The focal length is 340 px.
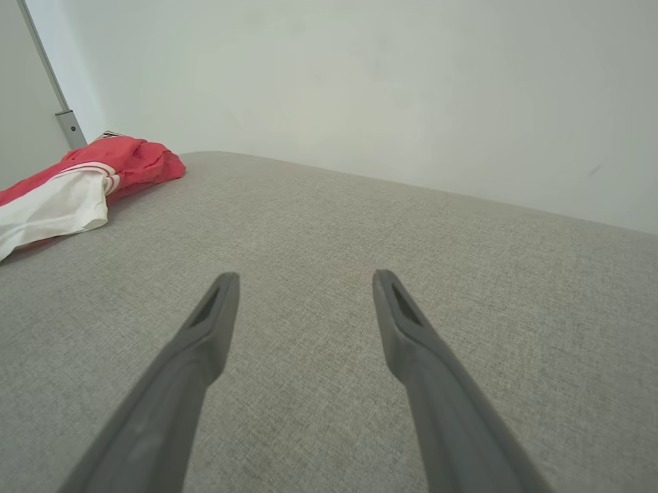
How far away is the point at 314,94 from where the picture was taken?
55.6 centimetres

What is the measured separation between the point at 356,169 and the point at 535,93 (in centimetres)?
26.4

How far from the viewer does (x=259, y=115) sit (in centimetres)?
64.0

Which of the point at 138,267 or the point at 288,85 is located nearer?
the point at 138,267

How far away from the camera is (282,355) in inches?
6.48

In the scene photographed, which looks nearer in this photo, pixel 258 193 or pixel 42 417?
pixel 42 417

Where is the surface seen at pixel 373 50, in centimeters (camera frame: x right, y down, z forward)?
(6.2, -27.0, 47.7)

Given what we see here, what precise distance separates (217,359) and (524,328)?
15.5cm

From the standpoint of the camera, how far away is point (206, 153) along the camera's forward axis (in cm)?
52.8

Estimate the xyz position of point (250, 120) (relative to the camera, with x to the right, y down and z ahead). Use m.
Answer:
(-0.151, -0.244, 0.656)

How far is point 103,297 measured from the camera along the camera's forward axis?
0.714 feet

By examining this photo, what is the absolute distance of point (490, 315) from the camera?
178 mm

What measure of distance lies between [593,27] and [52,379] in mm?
541

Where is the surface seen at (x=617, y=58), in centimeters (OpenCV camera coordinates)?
(29.2, -19.1, 34.3)

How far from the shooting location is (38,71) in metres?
0.82

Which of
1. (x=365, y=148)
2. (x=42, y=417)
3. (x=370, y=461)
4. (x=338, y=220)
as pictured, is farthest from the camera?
(x=365, y=148)

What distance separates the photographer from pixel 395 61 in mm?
468

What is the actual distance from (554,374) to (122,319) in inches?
9.27

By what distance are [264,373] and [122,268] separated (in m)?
0.16

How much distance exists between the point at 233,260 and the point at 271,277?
3.8cm

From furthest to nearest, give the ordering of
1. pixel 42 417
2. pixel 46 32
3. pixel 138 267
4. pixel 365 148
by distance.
pixel 46 32 → pixel 365 148 → pixel 138 267 → pixel 42 417

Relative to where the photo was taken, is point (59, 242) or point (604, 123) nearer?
point (59, 242)

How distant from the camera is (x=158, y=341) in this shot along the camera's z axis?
0.593 ft
